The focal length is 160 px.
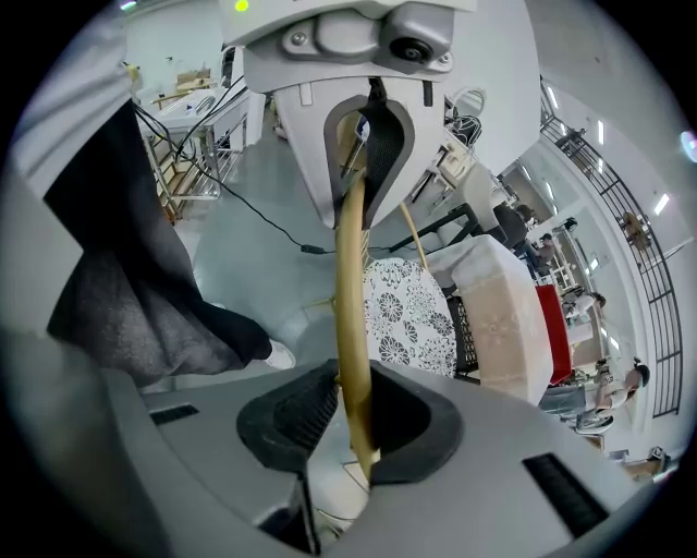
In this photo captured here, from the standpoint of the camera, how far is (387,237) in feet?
4.248

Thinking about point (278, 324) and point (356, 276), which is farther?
point (278, 324)

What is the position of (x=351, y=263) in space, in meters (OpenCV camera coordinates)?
(0.000, -0.010, 0.105)

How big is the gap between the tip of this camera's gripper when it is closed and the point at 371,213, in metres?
0.107

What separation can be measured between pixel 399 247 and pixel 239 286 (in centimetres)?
102.2

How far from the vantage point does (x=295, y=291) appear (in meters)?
0.844

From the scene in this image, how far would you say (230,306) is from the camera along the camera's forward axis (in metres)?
0.692

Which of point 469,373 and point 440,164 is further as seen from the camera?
point 440,164

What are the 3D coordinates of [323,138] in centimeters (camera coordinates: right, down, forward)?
(-1.6, -8.1, 7.7)

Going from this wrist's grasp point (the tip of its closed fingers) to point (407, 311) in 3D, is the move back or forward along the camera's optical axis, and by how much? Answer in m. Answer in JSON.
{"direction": "forward", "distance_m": 0.337}

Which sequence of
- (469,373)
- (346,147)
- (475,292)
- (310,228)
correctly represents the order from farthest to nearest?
(346,147)
(310,228)
(469,373)
(475,292)

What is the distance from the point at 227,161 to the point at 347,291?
5.571 feet

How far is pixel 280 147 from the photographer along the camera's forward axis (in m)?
1.249

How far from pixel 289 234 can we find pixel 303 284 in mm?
338

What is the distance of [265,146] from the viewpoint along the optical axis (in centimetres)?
119.3

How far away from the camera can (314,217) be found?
1.074 meters

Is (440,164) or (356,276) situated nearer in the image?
(356,276)

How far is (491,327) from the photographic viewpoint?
0.435 meters

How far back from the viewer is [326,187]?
0.335 feet

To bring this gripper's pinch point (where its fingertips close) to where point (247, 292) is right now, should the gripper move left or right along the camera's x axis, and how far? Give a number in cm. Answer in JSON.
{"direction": "left", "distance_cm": 51.8}

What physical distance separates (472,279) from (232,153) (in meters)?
1.952

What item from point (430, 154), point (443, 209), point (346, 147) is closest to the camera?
point (430, 154)

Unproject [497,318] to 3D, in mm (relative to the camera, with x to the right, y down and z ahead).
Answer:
(474, 131, 423)

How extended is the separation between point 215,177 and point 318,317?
1.115 metres

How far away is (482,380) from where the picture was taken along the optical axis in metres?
0.415

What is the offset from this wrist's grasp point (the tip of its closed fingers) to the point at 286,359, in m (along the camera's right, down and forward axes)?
(-0.280, 0.306, 0.555)

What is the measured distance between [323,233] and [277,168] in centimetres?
75.1
